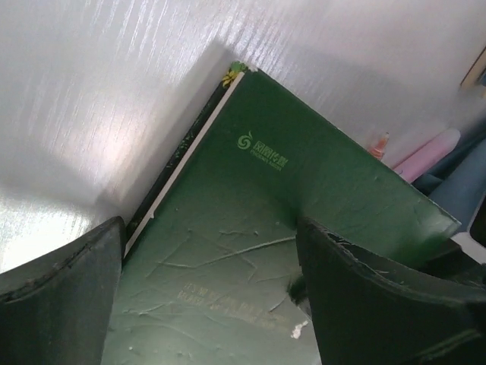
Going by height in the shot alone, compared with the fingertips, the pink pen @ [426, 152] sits higher.
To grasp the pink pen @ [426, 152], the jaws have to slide right.
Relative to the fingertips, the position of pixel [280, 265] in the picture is lower.
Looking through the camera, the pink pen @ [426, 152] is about 276 mm away.
